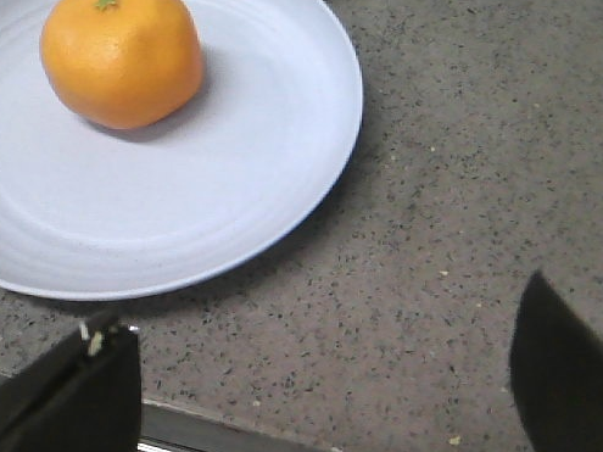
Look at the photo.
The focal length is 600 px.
Input: Depth-wise, which is further back, the point at column 496, row 7 or the point at column 339, row 447?
Output: The point at column 496, row 7
Input: Depth-wise, which is further back, the point at column 89, row 63 or the grey speckled stone counter at column 508, row 128?
Output: The grey speckled stone counter at column 508, row 128
Input: Depth-wise, which is further back, the point at column 599, row 375 or the point at column 401, row 433?
Output: The point at column 401, row 433
Input: Depth-wise, which is further back, the point at column 444, row 11 or the point at column 236, row 412?
Output: The point at column 444, row 11
Input: What's the length of the vector from the point at column 89, row 63 to the grey speckled stone counter at column 508, row 128? Round it.
Output: 21 cm
Input: From the point at column 401, row 433, how far is the point at column 444, row 11? Round it.
Output: 25 cm
